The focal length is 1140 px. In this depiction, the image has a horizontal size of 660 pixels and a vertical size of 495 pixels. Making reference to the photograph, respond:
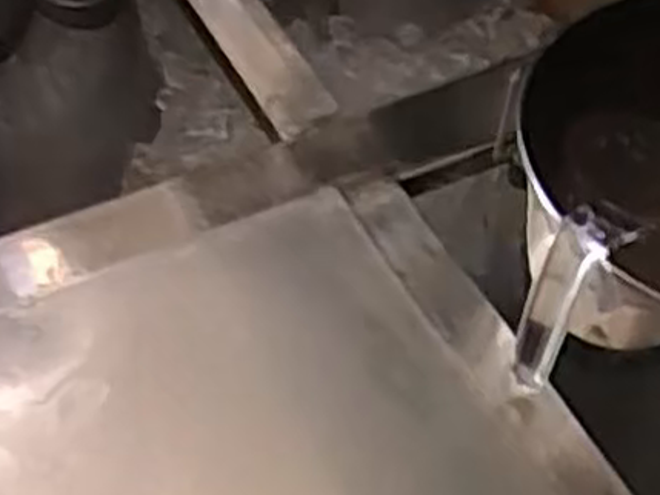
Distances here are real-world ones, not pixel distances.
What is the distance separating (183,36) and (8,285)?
0.285 metres

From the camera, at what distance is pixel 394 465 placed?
0.495 meters

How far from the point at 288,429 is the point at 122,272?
0.385ft

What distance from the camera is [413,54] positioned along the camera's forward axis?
28.21 inches

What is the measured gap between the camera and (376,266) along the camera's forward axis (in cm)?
55.8

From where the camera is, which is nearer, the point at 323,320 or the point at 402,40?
the point at 323,320

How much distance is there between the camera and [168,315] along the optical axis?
0.542 m

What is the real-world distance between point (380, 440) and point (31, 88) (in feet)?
1.134

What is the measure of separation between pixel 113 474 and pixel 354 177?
197 mm

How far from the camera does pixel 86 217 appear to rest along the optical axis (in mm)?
590

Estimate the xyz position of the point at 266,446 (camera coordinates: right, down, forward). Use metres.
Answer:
(-0.028, 0.088, 0.505)

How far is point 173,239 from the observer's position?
580mm

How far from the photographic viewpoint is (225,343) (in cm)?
53.2

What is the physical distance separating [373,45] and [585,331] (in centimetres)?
27.1

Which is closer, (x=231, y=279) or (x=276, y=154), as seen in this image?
(x=231, y=279)

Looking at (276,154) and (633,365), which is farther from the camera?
(276,154)

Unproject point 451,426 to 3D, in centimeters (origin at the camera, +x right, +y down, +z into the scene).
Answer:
(5.5, 8.0, 50.7)

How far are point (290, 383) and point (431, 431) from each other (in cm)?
6.8

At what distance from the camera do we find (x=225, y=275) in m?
0.556

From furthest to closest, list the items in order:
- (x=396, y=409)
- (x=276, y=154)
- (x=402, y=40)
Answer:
(x=402, y=40)
(x=276, y=154)
(x=396, y=409)

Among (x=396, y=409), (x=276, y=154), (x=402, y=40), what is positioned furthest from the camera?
(x=402, y=40)

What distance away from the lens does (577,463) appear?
1.609 feet

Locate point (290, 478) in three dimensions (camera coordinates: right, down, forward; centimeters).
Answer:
(-1.7, 10.0, 49.3)
